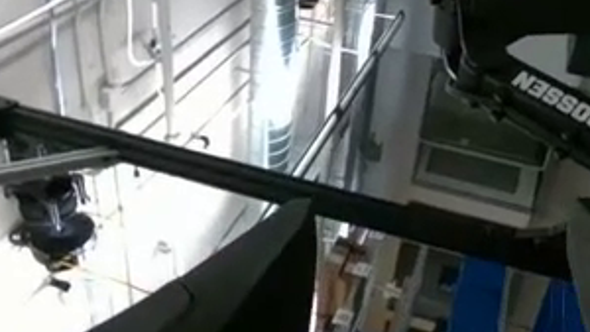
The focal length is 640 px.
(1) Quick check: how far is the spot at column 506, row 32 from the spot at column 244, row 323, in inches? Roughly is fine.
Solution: 20 in.
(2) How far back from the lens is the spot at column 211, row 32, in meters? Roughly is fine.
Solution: 4.38 m.
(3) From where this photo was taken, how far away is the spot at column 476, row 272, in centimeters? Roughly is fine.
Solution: 419 cm.
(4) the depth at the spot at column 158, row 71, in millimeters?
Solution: 4021 mm.
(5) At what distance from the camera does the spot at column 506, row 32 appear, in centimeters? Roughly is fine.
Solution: 53 cm.
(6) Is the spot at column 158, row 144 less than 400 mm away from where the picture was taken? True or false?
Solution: False.
